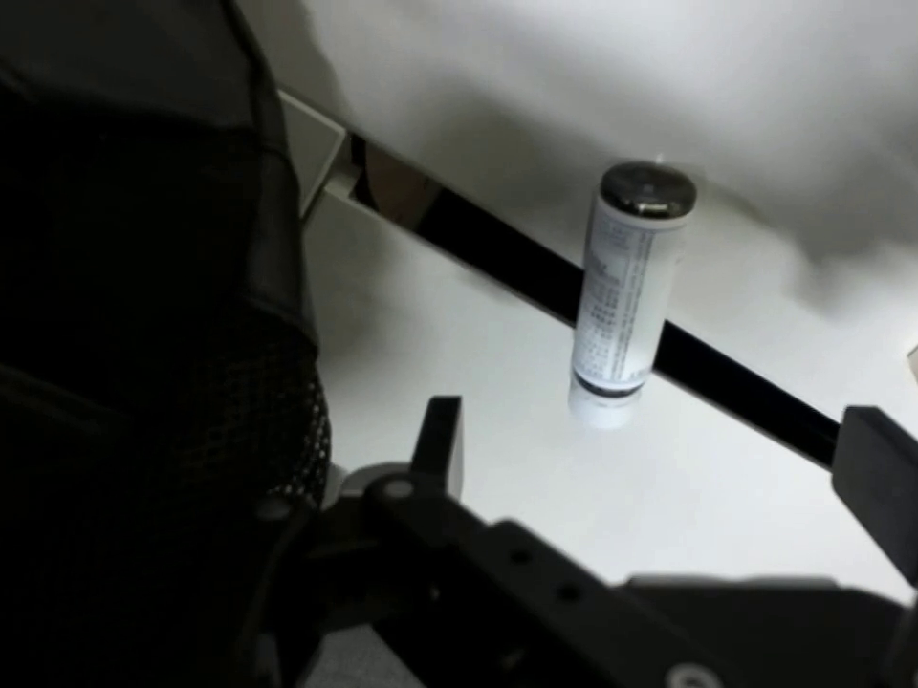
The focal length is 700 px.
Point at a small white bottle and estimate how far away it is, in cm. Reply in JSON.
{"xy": [647, 192], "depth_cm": 17.2}
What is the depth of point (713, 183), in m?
0.184
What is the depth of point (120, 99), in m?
0.112
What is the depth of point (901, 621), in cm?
8.0
